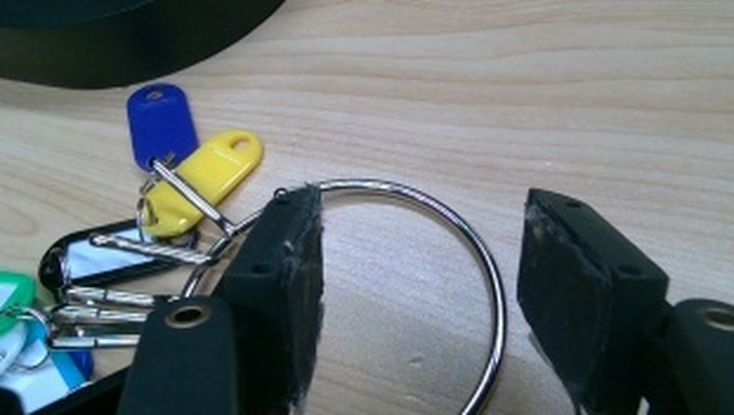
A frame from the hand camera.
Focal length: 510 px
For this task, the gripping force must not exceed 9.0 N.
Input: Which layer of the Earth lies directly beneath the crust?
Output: The mantle lies directly beneath the Earth's crust.
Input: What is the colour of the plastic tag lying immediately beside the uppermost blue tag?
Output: The tag beside the uppermost blue one is yellow.
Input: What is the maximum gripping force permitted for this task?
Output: The maximum permitted gripping force is 9.0 N.
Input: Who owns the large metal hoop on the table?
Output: The photograph cannot show this.
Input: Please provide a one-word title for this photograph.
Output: Keyring
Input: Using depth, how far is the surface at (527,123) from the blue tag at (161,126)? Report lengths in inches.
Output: ~5.0 inches
